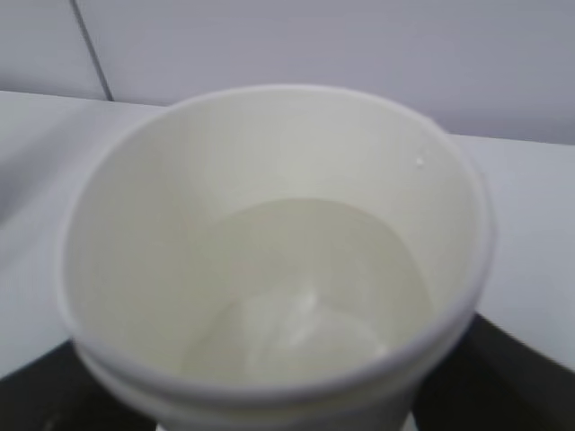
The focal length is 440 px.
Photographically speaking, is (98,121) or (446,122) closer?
(446,122)

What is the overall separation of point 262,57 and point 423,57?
11.9 cm

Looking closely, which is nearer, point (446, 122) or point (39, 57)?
point (446, 122)

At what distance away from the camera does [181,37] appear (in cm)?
35.3

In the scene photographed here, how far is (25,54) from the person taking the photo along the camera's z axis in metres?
0.435

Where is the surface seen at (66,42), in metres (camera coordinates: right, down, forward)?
(-0.202, -0.142, 0.403)

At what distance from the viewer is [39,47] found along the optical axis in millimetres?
421

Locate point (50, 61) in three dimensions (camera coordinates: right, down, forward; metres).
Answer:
(-0.230, -0.133, 0.427)

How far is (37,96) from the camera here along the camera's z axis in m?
0.456

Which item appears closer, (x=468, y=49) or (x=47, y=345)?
(x=47, y=345)

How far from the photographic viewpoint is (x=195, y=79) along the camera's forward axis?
0.374 m

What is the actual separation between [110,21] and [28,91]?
16.9 centimetres

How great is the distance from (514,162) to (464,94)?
2.32 inches

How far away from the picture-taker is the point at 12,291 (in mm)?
250

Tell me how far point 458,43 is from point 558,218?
0.403 feet

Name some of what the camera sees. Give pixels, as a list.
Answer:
- cup (270, 260)

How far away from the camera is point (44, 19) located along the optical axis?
0.396 m

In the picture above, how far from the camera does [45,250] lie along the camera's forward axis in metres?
0.272
